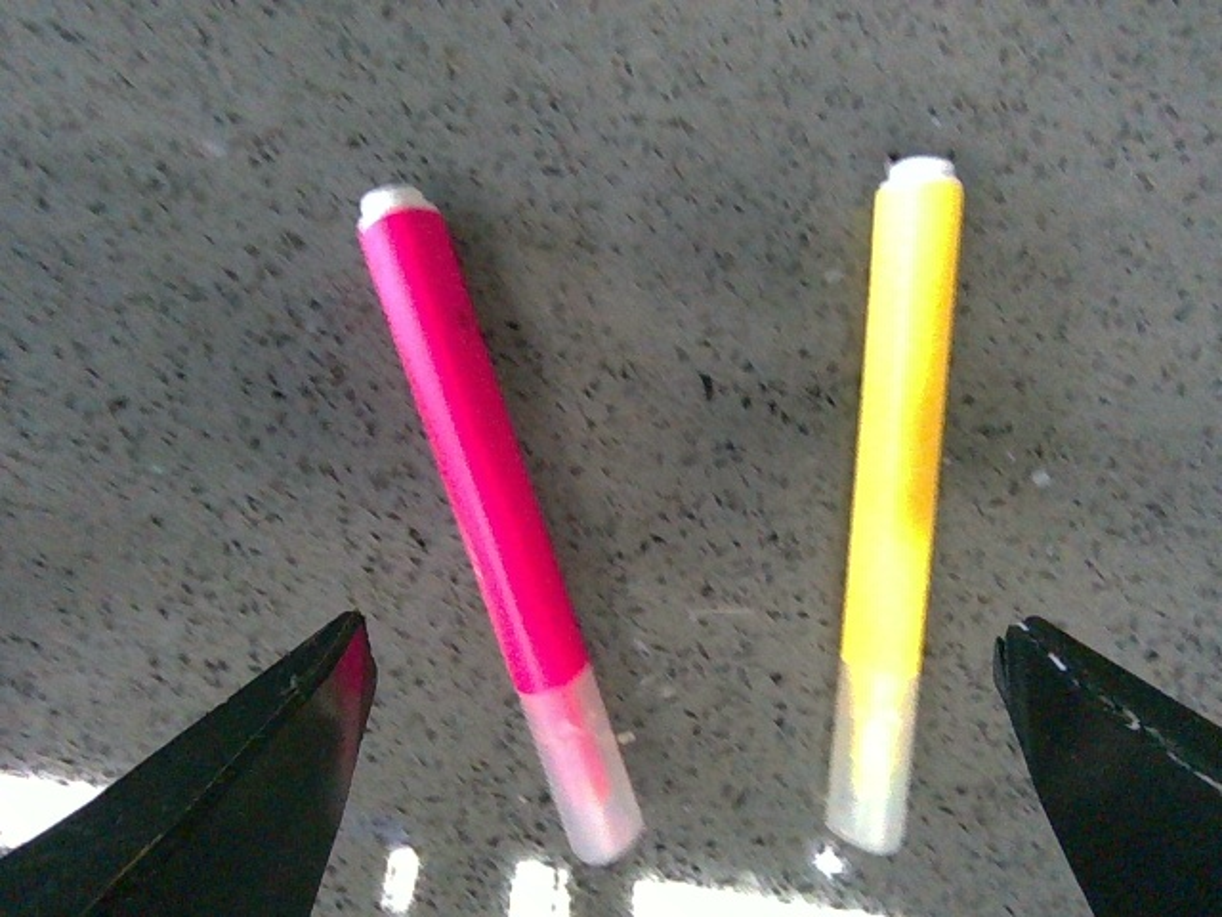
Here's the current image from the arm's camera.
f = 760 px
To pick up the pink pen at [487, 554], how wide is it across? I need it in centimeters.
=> 1.5cm.
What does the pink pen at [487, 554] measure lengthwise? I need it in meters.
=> 0.136m.
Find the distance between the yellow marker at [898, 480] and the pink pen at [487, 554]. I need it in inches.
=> 3.0in.
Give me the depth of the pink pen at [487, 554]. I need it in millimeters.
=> 141mm.
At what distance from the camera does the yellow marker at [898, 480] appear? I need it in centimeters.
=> 13.5cm.
